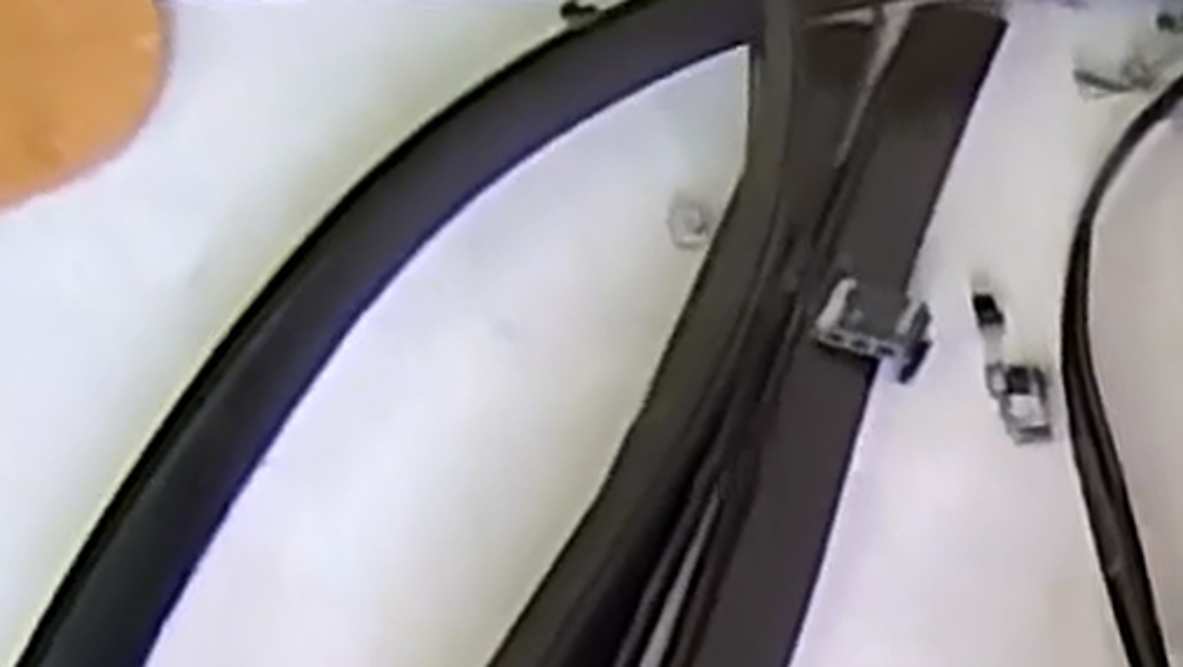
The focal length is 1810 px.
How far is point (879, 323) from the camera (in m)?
0.524
